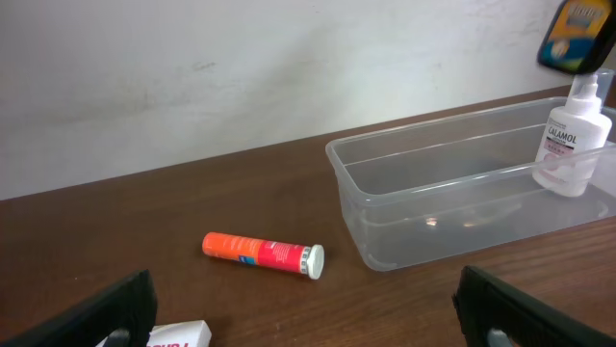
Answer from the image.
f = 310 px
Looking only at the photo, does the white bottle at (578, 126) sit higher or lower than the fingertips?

higher

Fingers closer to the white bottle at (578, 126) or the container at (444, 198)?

container

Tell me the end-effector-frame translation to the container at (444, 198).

11.7 cm right / 6.4 cm down / 16.1 cm forward

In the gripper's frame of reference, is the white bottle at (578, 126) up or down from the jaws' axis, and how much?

2.6 cm down

